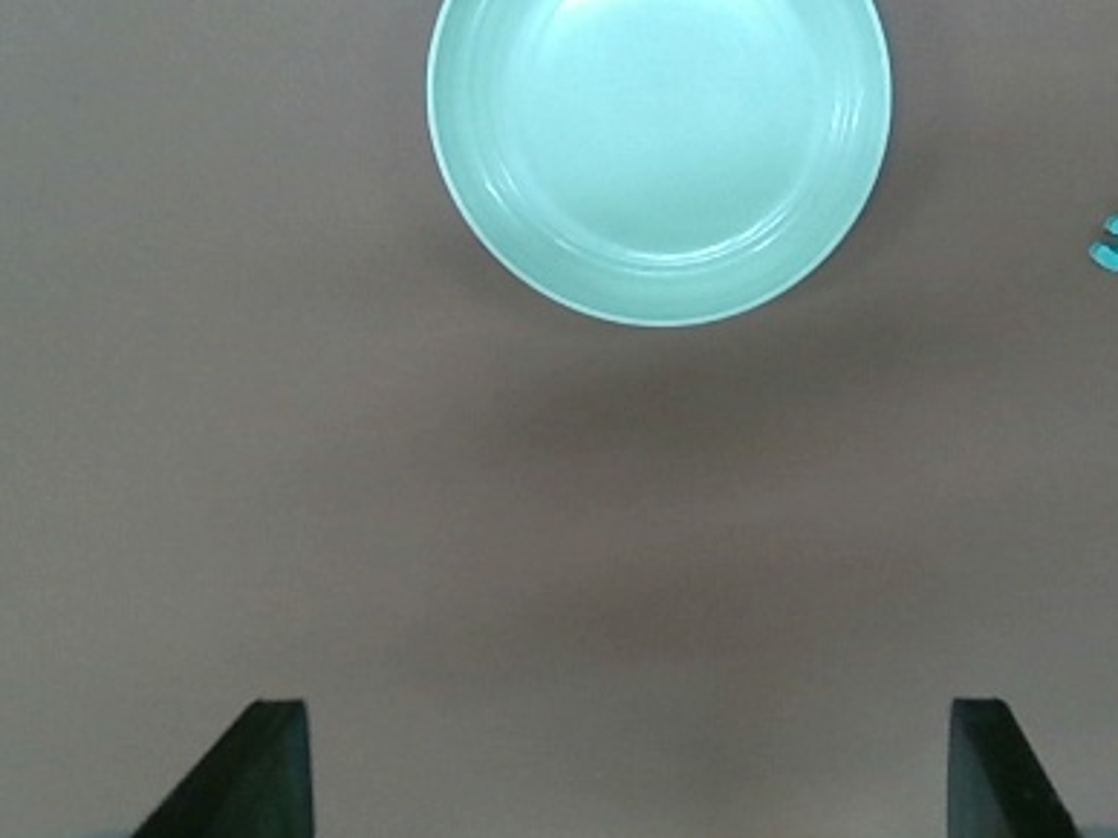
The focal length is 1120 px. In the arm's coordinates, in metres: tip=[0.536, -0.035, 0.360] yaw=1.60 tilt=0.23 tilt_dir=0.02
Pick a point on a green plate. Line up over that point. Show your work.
Green plate: at (665, 76)
Going straight down, the gripper lands at: (679, 193)
Offset right in the image ≈ -0.005 m
Offset up in the image ≈ 0.051 m
Image right, in the arm's axes = (cos(yaw), sin(yaw)) = (cos(1.60), sin(1.60)) = (-0.029, 1.000)
Image up, in the arm's axes = (-sin(yaw), cos(yaw)) = (-1.000, -0.029)
Move = offset right × image right + offset up × image up = -0.005 × (-0.029, 1.000) + 0.051 × (-1.000, -0.029) = (-0.051, -0.006) m
Target = tip + move = (0.536, -0.035) + (-0.051, -0.006) = (0.485, -0.041) m
Distance to move = √((-0.051)² + (-0.006)²) = 0.051 m
Lined up before moving (within 0.02 m)? 0.051 ≥ 0.02, so no
